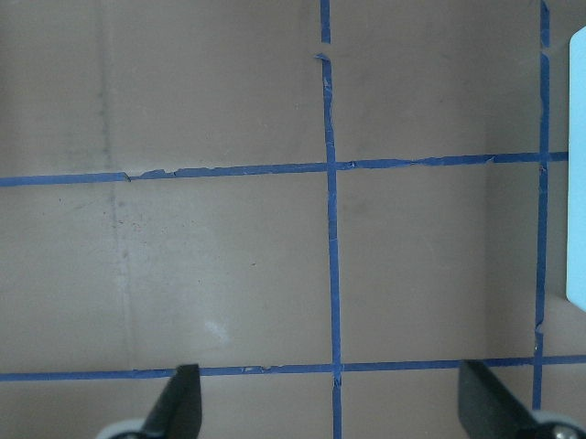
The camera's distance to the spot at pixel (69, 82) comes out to forty-eight centimetres.
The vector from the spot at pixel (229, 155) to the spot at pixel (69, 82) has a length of twenty centimetres.
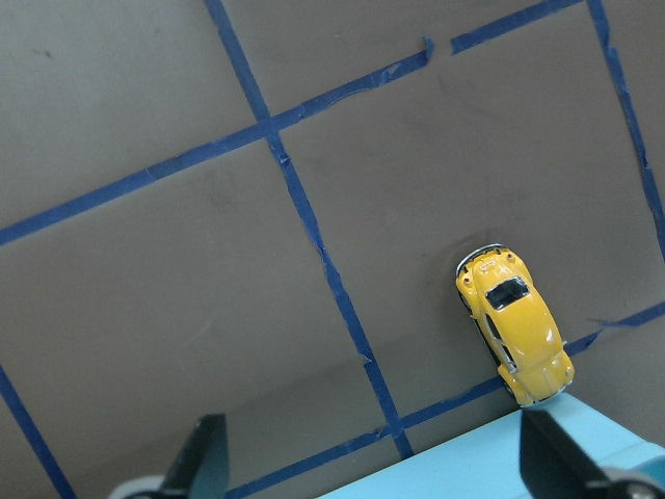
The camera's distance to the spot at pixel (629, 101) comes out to thirty centimetres.
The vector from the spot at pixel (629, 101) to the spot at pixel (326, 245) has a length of twenty-one centimetres.
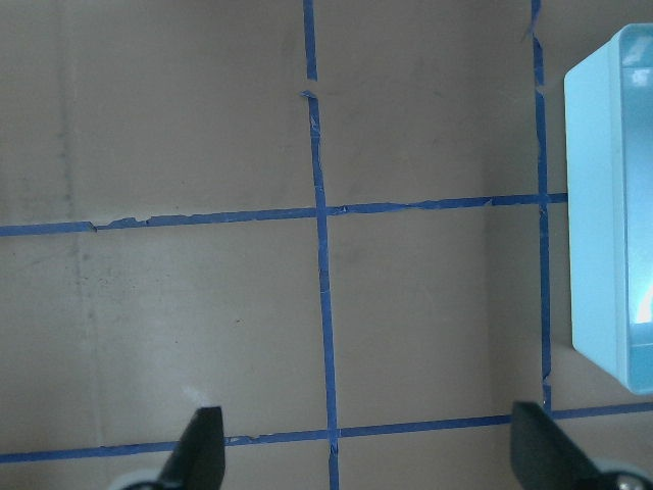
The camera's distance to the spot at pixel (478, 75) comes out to forty-nine centimetres.
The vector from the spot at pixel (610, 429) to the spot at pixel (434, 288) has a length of twenty-six centimetres.
